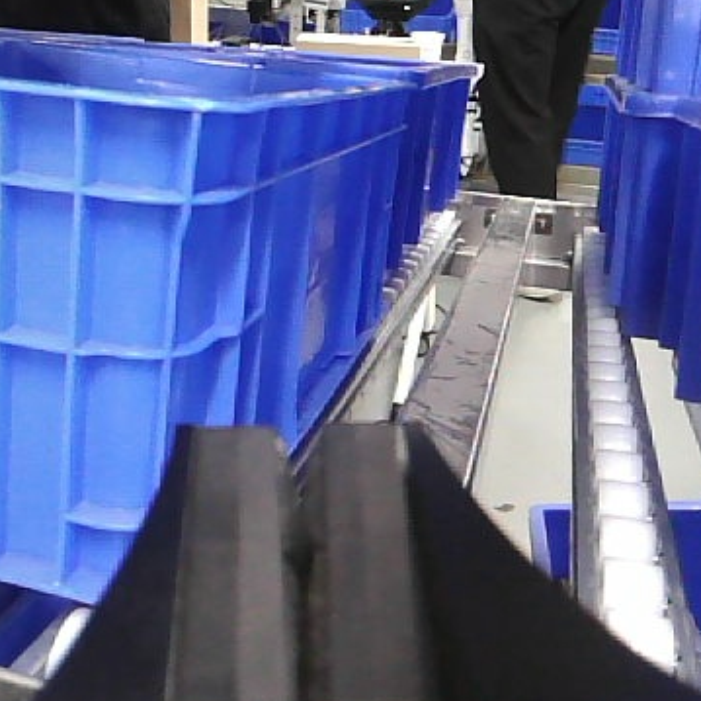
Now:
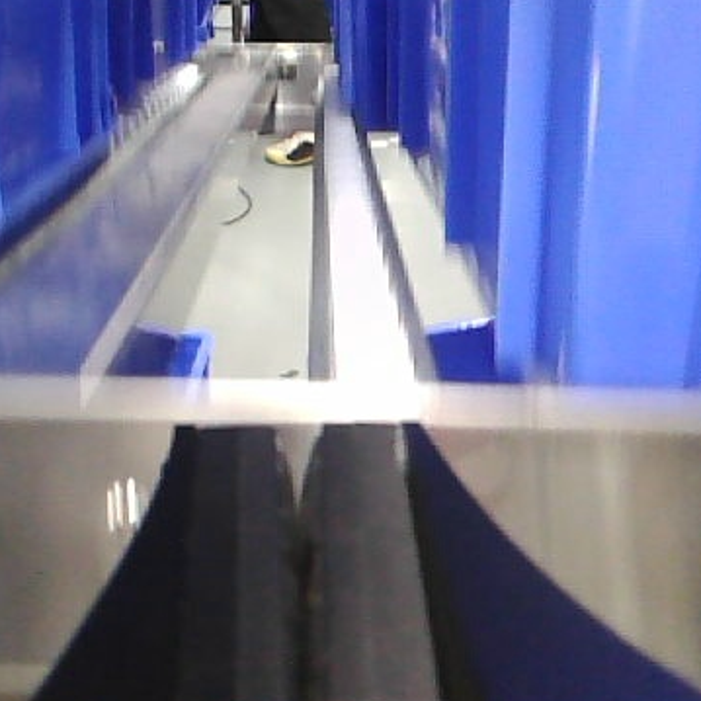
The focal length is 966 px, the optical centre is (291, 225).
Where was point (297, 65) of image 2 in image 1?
[553, 216]
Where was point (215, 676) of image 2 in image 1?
on the gripper
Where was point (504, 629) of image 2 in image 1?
on the gripper
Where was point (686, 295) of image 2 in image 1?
out of view
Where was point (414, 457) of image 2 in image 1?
on the gripper
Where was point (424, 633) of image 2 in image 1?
on the gripper
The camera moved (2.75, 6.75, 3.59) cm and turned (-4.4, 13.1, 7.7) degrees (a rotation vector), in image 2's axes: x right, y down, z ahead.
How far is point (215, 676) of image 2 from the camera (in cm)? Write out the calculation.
Match in image 1: it moves with the camera, so can't triangulate
Depth ≈ 7.2 cm
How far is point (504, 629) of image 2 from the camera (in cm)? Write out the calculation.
Match in image 1: it moves with the camera, so can't triangulate
Depth ≈ 7.4 cm
